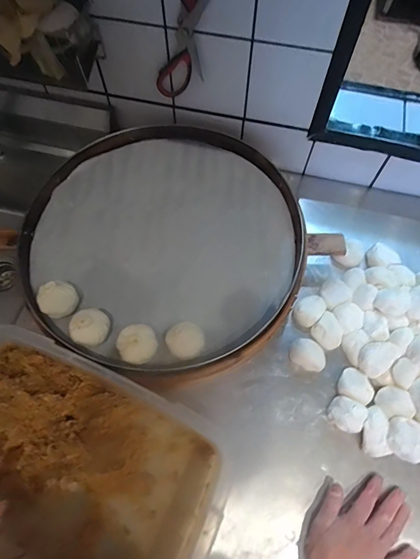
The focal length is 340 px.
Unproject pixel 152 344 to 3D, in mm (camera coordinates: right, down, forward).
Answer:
(-85, 96, 502)

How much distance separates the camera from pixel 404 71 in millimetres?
2174

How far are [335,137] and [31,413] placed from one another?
710 mm

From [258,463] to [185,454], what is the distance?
116mm

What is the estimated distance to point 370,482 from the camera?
0.506 metres

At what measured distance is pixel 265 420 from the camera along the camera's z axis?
560mm

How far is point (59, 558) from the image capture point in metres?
0.484

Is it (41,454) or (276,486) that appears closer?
(41,454)

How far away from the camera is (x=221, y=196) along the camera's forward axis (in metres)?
0.675

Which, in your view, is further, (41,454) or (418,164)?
(418,164)

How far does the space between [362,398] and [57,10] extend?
0.776 meters

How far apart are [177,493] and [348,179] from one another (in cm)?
70.6

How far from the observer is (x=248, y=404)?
0.571 metres

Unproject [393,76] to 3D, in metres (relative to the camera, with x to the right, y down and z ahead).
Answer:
(1.156, -1.277, 2.134)

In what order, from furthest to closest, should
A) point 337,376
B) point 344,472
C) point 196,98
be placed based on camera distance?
point 196,98 → point 337,376 → point 344,472

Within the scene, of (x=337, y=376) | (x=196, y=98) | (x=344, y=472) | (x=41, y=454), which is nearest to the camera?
(x=41, y=454)

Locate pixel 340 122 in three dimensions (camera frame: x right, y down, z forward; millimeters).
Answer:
(259, -312, 673)

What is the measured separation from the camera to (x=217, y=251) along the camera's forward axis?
62.8cm

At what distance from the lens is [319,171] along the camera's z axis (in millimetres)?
769

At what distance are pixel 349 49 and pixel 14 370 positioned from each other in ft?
2.348

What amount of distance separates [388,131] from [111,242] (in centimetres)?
57.1

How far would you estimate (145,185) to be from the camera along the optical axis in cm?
69.0

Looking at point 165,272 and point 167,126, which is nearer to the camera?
point 165,272
